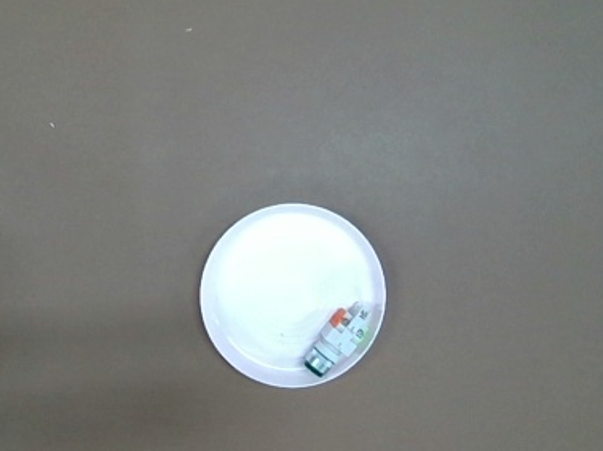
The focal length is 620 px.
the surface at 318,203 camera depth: 25 inches
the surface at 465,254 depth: 25 inches
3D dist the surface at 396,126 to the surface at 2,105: 16 inches
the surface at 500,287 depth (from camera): 26 inches
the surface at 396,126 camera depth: 25 inches
